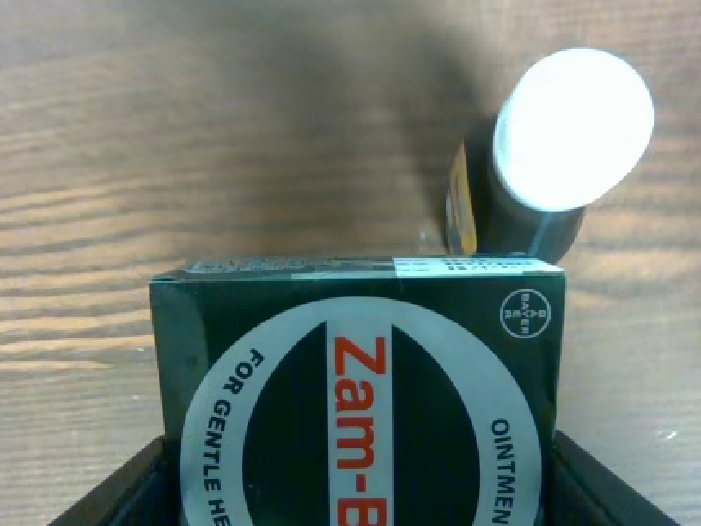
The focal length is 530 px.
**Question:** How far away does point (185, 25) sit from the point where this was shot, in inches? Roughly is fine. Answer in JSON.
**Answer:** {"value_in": 10}

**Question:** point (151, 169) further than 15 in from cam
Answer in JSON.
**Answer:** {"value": false}

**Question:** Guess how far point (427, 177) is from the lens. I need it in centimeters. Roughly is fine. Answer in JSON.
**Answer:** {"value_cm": 23}

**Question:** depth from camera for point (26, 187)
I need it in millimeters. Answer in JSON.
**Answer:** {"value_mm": 237}

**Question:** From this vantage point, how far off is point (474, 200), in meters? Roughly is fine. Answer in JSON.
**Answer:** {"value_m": 0.15}

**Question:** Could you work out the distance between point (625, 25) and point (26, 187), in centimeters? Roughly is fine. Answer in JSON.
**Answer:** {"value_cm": 27}

